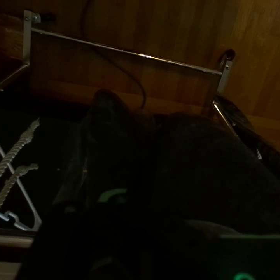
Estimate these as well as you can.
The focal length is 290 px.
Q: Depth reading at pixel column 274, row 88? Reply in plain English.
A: Approximately 123.6 centimetres.
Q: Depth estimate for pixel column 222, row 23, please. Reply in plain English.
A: Around 110.2 centimetres.
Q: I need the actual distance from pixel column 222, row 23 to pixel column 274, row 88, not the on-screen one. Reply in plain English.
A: ~38.7 centimetres
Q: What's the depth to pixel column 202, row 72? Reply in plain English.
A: Around 119.2 centimetres.
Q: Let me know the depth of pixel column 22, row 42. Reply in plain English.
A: 106.9 centimetres from the camera.
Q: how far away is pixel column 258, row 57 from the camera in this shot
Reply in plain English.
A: 116.8 centimetres or so.
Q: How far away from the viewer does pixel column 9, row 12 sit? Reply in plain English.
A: 108.5 centimetres from the camera.
